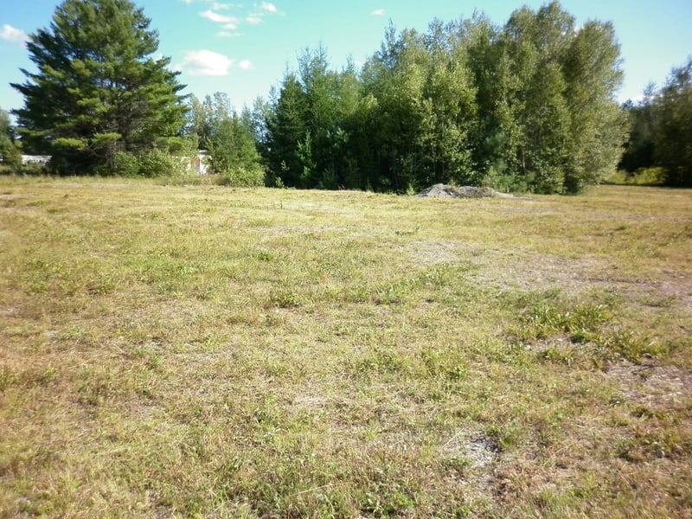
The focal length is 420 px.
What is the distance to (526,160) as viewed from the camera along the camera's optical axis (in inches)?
909

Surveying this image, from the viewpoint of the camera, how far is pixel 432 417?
2975mm

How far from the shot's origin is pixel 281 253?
25.2ft

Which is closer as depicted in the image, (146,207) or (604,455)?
(604,455)

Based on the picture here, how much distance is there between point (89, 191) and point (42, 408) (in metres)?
17.6

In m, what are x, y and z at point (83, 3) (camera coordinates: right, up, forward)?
(-16.69, 16.25, 26.73)

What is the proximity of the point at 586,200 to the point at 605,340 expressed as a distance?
17001mm

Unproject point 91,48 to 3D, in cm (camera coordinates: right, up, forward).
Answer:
(-1628, 1352, 2688)

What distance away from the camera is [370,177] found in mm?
24531

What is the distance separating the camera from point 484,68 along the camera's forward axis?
74.9ft

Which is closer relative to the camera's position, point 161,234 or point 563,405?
point 563,405

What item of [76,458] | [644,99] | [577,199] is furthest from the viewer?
[644,99]

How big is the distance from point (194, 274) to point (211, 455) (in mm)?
4156

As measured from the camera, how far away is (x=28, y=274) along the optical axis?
6.29m

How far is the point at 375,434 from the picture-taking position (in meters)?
2.80

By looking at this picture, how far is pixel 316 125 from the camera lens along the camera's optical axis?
82.8 feet

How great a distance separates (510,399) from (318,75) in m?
25.2

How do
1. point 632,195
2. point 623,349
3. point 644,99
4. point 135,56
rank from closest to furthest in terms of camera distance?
1. point 623,349
2. point 632,195
3. point 135,56
4. point 644,99

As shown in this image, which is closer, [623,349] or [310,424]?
[310,424]

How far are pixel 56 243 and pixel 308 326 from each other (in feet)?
21.5

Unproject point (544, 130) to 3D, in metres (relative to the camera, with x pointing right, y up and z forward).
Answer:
(10.71, 6.98, 22.69)

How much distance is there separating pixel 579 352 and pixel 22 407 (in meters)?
4.63

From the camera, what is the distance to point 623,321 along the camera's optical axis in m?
4.57
